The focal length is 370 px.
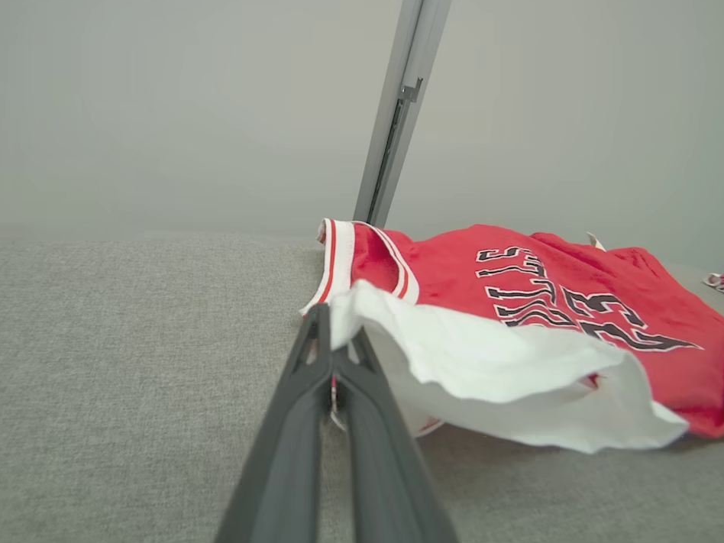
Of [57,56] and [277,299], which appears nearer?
[277,299]

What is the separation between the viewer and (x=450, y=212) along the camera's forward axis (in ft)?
2.418

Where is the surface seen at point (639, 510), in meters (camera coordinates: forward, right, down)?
(0.170, 0.130, 0.112)

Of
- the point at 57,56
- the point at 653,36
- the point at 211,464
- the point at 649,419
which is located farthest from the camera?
the point at 653,36

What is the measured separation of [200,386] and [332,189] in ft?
1.716

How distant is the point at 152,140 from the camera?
544mm

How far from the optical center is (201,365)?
7.34 inches

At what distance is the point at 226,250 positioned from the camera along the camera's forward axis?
30.3cm

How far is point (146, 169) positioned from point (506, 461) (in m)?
0.612

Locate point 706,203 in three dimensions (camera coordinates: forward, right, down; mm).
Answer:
(870, 787, -156)

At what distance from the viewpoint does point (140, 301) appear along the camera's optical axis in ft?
0.727

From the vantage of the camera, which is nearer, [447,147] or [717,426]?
[717,426]

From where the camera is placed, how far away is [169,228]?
2.039ft

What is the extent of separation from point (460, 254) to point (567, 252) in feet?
0.456

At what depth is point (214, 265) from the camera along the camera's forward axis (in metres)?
0.278

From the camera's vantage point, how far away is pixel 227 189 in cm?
61.2

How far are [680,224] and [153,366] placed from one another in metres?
1.118

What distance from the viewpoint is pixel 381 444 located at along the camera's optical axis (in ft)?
0.201

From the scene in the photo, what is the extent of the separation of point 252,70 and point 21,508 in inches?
22.09

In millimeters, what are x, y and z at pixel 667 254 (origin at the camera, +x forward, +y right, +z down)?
(933, 746, -41)

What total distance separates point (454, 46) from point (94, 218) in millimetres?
627

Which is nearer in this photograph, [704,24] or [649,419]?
[649,419]

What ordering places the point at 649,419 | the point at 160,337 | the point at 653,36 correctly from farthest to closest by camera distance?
1. the point at 653,36
2. the point at 160,337
3. the point at 649,419
